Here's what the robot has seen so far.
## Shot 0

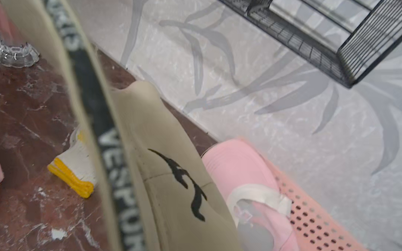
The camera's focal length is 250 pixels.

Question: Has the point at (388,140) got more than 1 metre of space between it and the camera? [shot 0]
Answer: No

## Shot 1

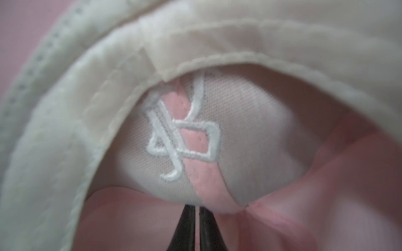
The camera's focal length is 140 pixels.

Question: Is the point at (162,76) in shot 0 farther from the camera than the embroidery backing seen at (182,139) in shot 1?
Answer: Yes

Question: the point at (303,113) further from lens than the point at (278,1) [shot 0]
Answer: Yes

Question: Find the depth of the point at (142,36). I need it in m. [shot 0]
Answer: 0.597

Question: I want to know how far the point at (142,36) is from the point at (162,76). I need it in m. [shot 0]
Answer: 0.097

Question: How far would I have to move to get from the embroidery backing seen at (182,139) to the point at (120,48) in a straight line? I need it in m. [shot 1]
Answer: 0.035

